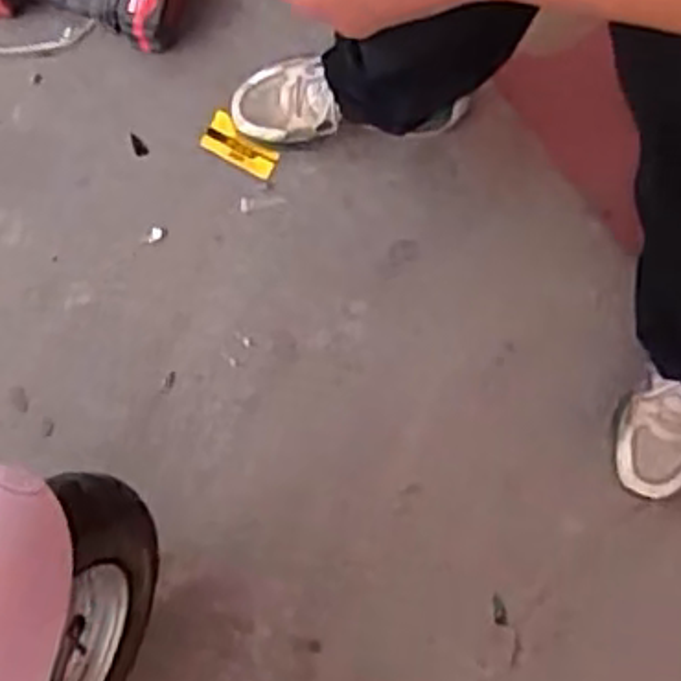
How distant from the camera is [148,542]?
1.06 metres

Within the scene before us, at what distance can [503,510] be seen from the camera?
1.19m

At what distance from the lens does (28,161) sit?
4.012 feet

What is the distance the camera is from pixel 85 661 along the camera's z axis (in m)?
1.10

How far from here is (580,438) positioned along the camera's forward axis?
1.20m

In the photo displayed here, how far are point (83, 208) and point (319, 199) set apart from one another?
26.1 centimetres

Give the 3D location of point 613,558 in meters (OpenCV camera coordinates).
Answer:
(0.281, 0.223, 1.189)

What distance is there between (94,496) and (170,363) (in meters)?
0.26

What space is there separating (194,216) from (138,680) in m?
0.49

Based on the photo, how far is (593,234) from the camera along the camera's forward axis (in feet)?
3.95

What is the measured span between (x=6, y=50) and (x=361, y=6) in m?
0.90

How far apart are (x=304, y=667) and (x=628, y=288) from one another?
1.707 ft

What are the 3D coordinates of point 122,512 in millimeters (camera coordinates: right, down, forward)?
(-197, 154, 1016)

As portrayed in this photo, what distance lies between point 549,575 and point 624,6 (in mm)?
882

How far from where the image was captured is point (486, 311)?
1212 mm

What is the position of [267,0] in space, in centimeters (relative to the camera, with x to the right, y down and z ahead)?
(-8.0, -37.5, 121.3)

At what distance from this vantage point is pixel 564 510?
1191 mm

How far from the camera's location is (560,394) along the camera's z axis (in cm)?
119.5
